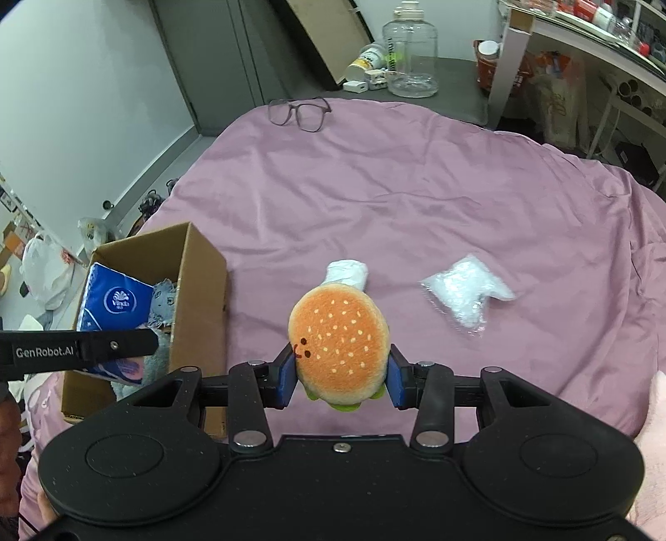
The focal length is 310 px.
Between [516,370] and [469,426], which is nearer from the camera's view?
[469,426]

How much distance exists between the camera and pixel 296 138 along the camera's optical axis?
0.475 metres

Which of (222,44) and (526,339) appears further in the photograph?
(222,44)

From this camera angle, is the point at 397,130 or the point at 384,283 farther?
the point at 397,130

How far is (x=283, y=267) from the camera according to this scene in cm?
34.8

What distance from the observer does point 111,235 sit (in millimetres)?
1010

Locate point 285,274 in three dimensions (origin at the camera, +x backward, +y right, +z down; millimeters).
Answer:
(-341, -62, 1)

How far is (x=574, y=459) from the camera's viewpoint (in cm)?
4.0

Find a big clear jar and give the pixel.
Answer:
(410,54)

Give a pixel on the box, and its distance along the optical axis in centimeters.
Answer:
(200, 291), 26.7 centimeters

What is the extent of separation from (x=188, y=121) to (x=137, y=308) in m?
1.609

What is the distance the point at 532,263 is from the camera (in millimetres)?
302

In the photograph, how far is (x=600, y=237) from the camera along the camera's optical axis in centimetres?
30.9

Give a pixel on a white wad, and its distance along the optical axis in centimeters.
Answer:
[347, 273], 30.7 centimeters

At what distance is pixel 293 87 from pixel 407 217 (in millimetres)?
486

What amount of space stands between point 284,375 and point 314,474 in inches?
2.32

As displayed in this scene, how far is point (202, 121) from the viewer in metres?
1.392

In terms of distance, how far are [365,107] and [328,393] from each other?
20.25 inches

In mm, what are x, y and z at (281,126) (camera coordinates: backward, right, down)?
(-502, -107, -261)

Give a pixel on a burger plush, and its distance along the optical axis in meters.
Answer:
(339, 337), 0.121 meters

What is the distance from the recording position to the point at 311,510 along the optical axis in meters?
0.039
